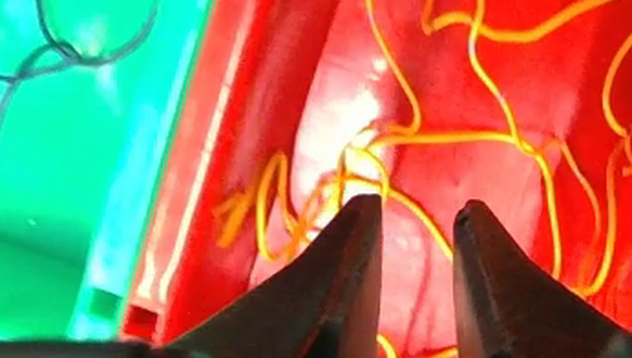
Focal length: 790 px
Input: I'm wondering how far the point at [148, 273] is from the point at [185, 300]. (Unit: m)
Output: 0.012 m
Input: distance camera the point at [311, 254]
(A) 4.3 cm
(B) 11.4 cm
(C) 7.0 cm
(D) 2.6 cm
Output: B
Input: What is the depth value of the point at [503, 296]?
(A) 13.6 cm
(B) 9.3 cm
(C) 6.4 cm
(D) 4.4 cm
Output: B
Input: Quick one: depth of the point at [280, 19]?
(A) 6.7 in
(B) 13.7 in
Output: A
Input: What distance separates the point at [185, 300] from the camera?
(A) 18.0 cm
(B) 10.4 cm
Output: A
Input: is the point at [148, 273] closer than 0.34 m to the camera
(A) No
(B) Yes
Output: B
